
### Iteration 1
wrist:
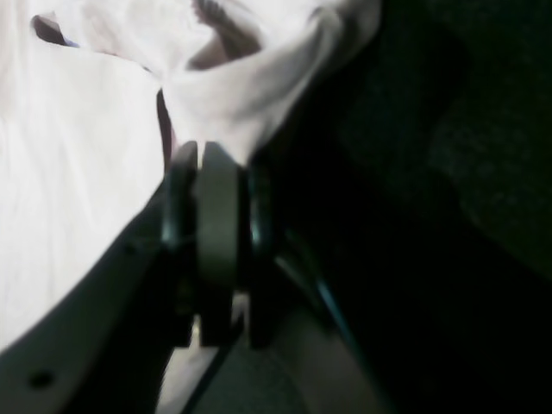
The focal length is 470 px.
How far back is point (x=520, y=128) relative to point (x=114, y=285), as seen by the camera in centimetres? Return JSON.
{"value_cm": 2.1}
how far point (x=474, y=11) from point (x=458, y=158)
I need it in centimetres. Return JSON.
{"value_cm": 2.9}

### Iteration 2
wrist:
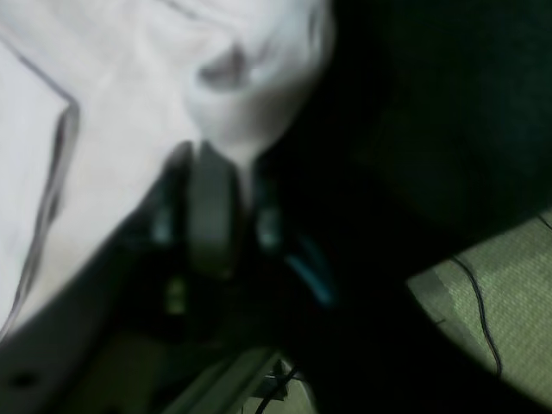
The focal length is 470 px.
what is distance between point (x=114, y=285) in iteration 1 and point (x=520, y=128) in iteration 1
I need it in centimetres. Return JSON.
{"value_cm": 7.9}
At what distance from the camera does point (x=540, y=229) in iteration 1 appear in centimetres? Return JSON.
{"value_cm": 9.3}
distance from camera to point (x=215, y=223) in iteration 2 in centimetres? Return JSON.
{"value_cm": 9.1}
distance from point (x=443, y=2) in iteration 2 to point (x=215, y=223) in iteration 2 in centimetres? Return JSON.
{"value_cm": 6.4}
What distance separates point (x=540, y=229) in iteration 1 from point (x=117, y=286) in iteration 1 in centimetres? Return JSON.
{"value_cm": 7.7}
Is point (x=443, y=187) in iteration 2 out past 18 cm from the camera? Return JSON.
{"value": false}
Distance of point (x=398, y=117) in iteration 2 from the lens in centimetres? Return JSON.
{"value_cm": 11.0}
